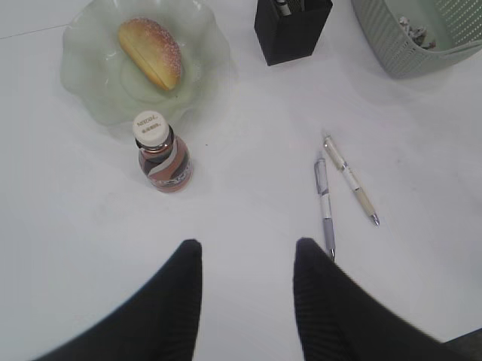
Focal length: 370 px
Is the basket at (x=453, y=22) more or less of a hazard to an arm working on the right side of the view than to one on the left? Return JSON.
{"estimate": "more"}
Bucketing x into two bins where bin 0 is the right half, which does the part of the basket at (x=453, y=22) fall in, column 0 or column 1? Return JSON.
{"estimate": "column 0"}
To tow the white cap at (x=149, y=127) closer to the centre of the photo, which side of it should the rope be tied to, left or right? Return JSON.
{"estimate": "right"}
